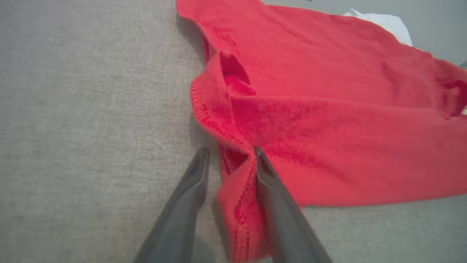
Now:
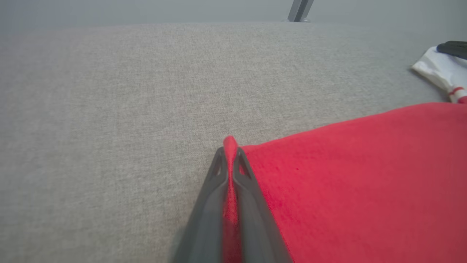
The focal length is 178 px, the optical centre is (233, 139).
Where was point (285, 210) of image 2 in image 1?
[222, 32]
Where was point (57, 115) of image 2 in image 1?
out of view
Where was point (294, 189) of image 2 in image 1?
[232, 28]
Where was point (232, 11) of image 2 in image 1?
out of view
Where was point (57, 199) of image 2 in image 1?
out of view
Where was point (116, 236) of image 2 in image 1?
[123, 13]
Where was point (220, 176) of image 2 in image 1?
on the gripper
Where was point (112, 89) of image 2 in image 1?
out of view
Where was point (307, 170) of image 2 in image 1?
[244, 26]
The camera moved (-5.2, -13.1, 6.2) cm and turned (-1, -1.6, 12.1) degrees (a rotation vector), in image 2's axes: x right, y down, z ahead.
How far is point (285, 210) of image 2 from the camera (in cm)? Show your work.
Match in image 1: (222, 32)
Lens distortion: small
Without the rotation = (222, 32) rotated by (1, 1.6, -12.1) degrees = (204, 32)
Disparity in y = 32 - 210 = -178 px
Pixels from centre = 32 - 139 = -107 px
Depth = (focal length * move down - pixels from centre * move ahead) / disparity = (178 * (-13.1) - (-107) * 6.2) / (-178) = (-2331.8 - (-663.4)) / (-178) = -1668.4 / (-178) = 9.4 cm
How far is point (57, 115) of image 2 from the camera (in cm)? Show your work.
Match in image 1: out of view, so can't triangulate
Estimated depth ≈ 11.2 cm
